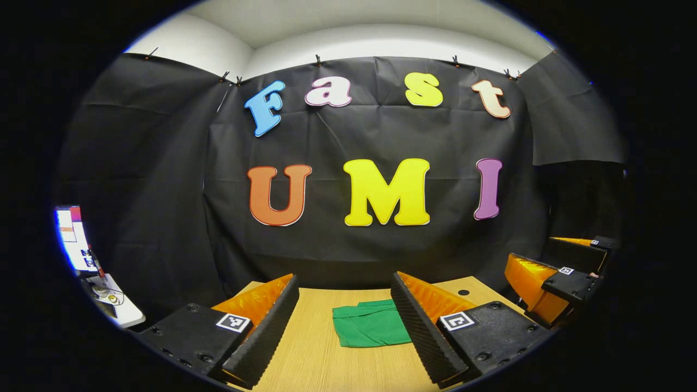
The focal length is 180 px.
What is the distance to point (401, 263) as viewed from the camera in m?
0.579

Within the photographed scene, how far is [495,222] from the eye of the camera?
52.5cm

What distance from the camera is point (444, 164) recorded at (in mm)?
555

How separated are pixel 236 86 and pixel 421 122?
943mm

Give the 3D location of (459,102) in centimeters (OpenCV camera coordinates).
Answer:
(48.7, -47.8, 52.9)

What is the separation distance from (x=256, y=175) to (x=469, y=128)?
0.867 m

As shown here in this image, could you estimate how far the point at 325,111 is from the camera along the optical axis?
0.576 m

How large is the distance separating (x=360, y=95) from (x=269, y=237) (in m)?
0.714

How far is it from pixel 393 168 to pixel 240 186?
584 mm

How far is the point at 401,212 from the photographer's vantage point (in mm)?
571

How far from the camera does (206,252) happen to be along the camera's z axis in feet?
1.878

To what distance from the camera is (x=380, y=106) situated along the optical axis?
572 millimetres

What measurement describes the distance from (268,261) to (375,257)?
1.343ft

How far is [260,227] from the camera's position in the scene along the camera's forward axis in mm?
589

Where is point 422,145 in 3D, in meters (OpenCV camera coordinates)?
(0.275, -0.219, 0.566)

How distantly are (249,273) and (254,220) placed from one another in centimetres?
27.2

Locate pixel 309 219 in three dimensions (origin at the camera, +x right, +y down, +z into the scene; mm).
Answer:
(-133, 81, 591)

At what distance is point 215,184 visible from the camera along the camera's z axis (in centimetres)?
59.3
